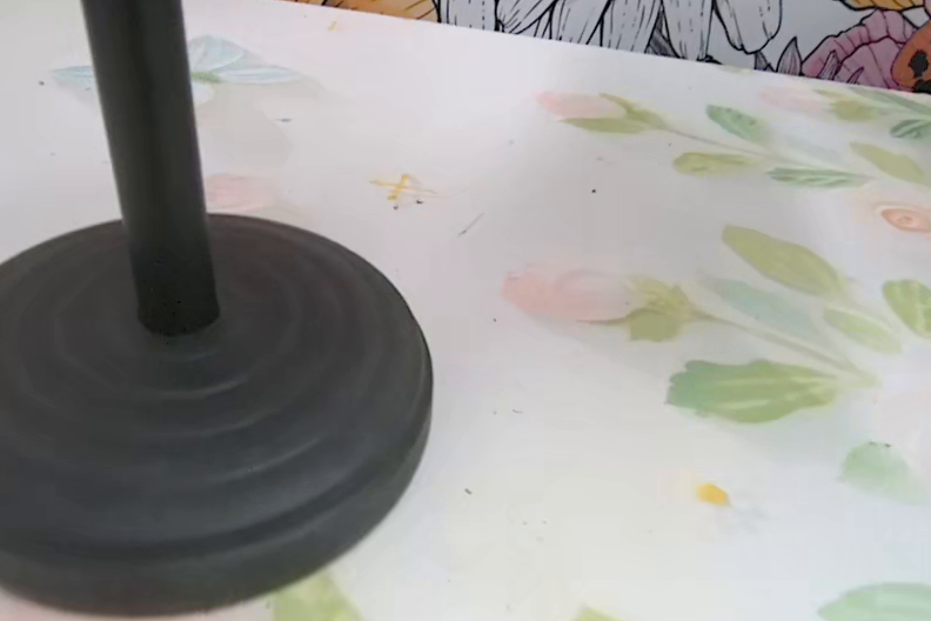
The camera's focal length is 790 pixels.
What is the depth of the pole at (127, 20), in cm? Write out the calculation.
Real size ≈ 1.7 cm
Endpoints: (86, 27), (182, 13)
Size in pixels = √((182 − 86)² + (27 − 13)²) = 97 px
Distance = focal length × real size ÷ size in pixels = 790 × 1.7 ÷ 97 = 13.8 cm
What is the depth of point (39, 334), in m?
0.18
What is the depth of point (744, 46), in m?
0.55
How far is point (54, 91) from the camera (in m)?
0.37
